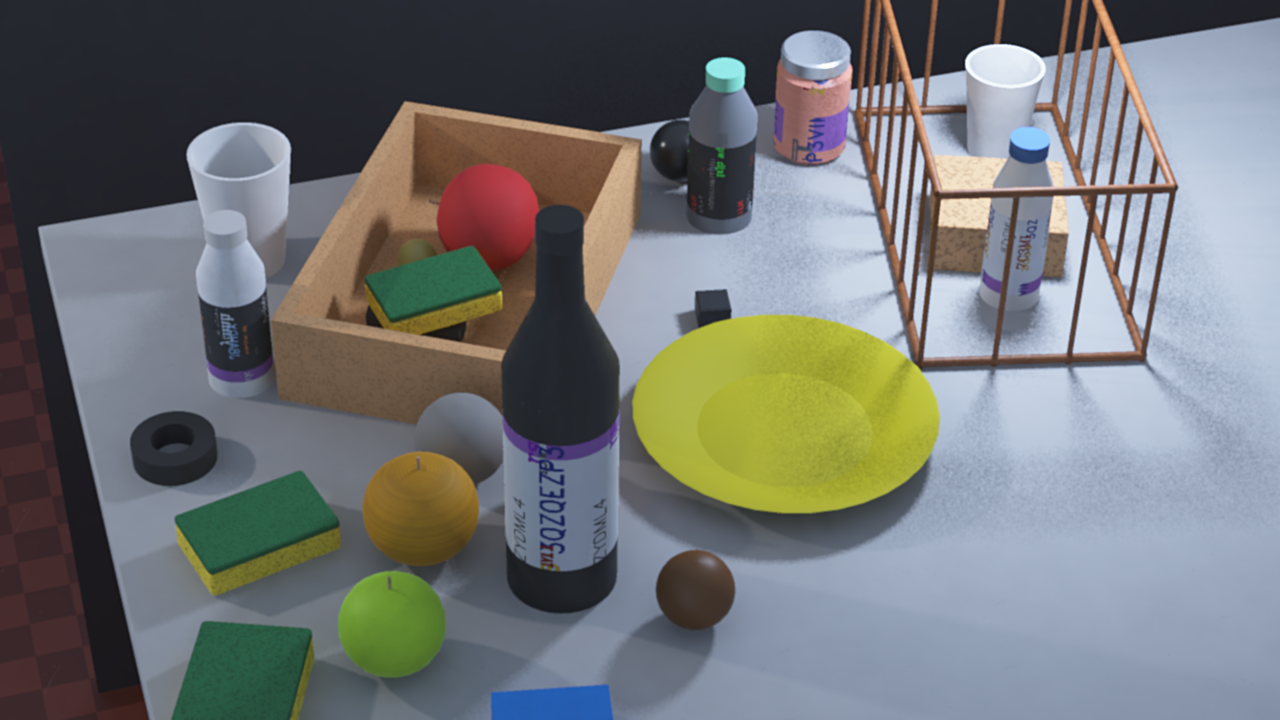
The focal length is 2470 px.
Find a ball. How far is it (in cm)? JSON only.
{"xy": [463, 433], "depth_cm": 172.4}
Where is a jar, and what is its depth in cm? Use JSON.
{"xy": [812, 97], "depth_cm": 204.0}
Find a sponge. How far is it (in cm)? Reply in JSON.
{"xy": [257, 532], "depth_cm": 168.9}
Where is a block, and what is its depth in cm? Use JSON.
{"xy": [712, 306], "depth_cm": 190.4}
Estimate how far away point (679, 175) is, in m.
2.04
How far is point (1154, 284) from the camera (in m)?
1.84
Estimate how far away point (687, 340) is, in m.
1.87
